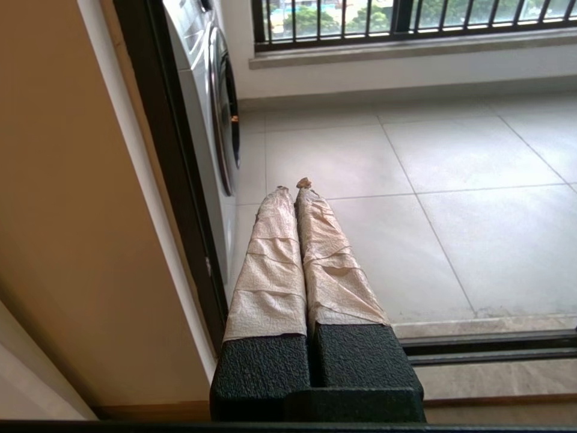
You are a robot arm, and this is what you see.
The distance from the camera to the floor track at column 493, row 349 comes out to 105.4 cm.
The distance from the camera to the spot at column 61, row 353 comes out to 78.6 cm.
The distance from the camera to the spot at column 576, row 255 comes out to 138.7 cm.
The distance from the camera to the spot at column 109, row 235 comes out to 54.7 cm.
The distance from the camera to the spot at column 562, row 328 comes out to 113.5 cm.
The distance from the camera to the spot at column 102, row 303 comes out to 66.5 cm.
